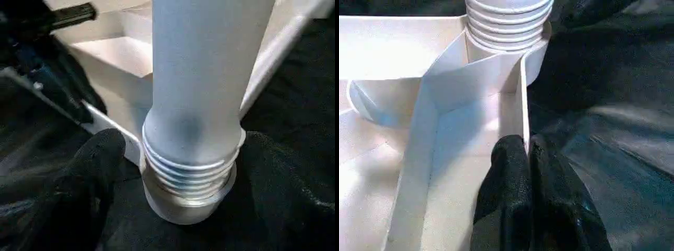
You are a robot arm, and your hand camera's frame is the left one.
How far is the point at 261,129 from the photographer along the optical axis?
0.638 ft

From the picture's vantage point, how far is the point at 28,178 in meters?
0.15

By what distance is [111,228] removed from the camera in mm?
134

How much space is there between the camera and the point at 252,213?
0.14 metres

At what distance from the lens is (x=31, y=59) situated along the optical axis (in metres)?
0.14

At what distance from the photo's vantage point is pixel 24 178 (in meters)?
0.15

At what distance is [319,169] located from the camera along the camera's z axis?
0.550 ft

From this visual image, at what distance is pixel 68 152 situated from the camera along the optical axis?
6.80 inches

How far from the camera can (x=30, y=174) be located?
158mm
